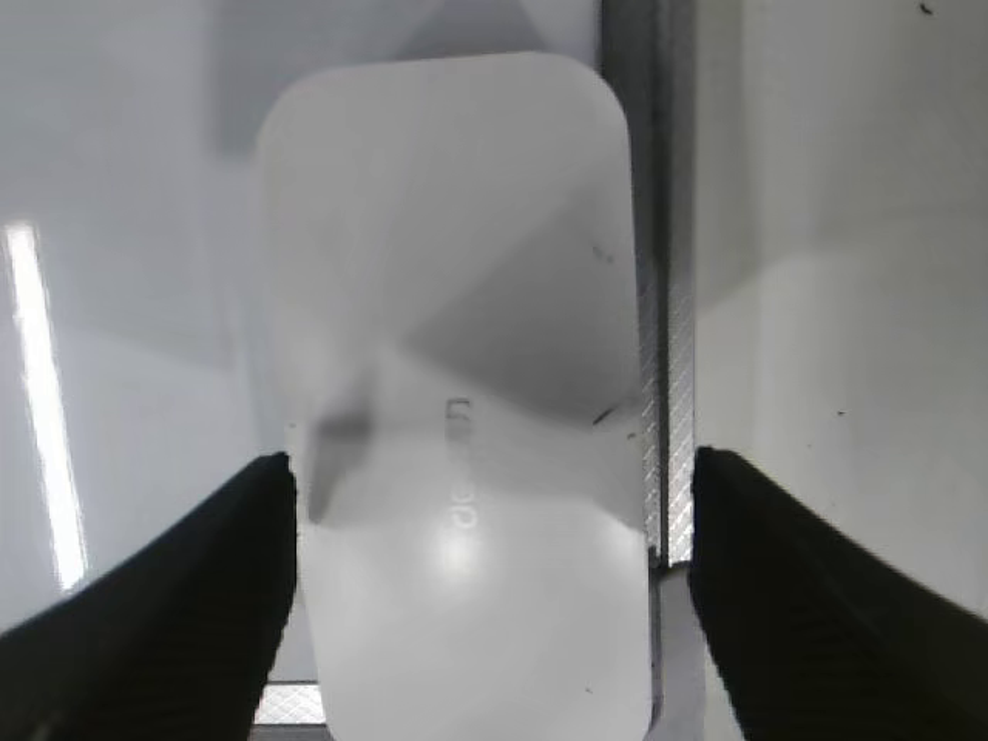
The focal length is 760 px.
If the gripper moves 1 inch in the direction it points, is it still short of the eraser, or not?
[a] No [b] Yes
Answer: a
Find the gripper displacement, left-right and up-down in the camera view, that aligns it with the eraser.
Answer: 0.2 inches left, 0.6 inches up
